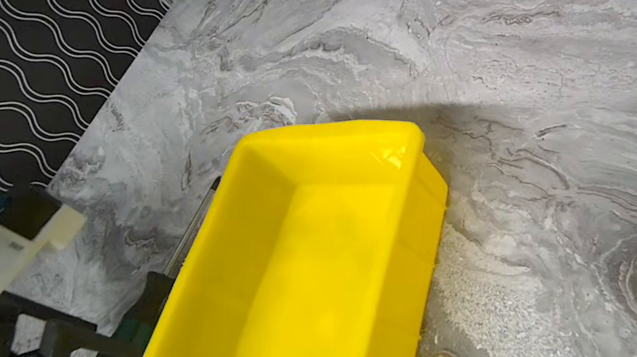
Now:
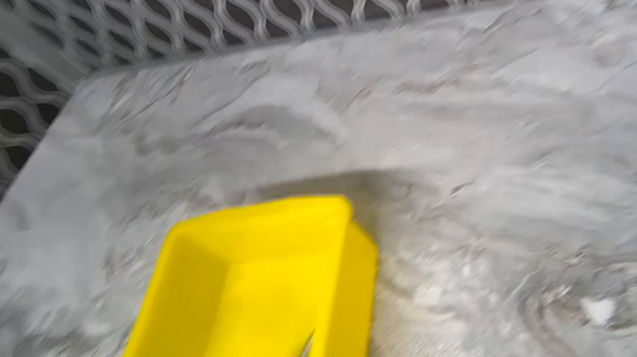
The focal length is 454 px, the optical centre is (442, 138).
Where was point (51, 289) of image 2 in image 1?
[139, 188]
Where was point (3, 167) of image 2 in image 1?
[108, 72]
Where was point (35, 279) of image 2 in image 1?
[126, 177]
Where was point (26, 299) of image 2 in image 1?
[118, 195]
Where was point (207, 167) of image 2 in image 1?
[284, 87]
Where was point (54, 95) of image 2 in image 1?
[154, 9]
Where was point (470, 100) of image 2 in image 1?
[569, 33]
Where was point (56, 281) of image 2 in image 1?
[143, 180]
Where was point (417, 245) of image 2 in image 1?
[494, 189]
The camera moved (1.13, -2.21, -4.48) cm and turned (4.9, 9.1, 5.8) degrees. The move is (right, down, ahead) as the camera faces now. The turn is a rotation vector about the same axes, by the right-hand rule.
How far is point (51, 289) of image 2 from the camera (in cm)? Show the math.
In image 1: (139, 188)
Lens distortion: small, but non-square pixels can throw off triangulation
Depth ≈ 51.7 cm
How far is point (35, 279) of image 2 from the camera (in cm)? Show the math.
In image 1: (126, 177)
Lens distortion: small, but non-square pixels can throw off triangulation
Depth ≈ 53.6 cm
